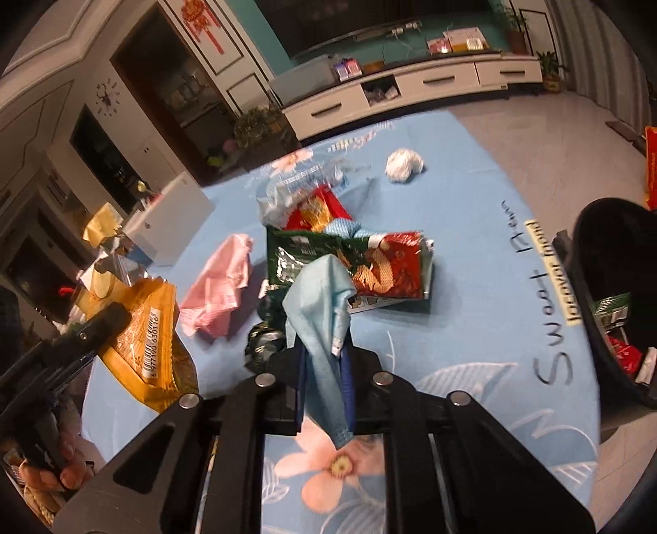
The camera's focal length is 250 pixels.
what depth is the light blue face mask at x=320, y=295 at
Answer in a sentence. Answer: The camera's distance to the light blue face mask at x=320, y=295 comes out to 4.1 inches.
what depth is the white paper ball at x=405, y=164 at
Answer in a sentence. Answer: The camera's distance to the white paper ball at x=405, y=164 comes out to 10.9 inches.
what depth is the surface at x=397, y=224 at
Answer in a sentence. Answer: The camera's distance to the surface at x=397, y=224 comes out to 10.0 inches.
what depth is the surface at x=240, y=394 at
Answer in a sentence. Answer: The camera's distance to the surface at x=240, y=394 comes out to 2.7 inches.
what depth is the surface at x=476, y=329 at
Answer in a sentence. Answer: The camera's distance to the surface at x=476, y=329 comes out to 6.0 inches.
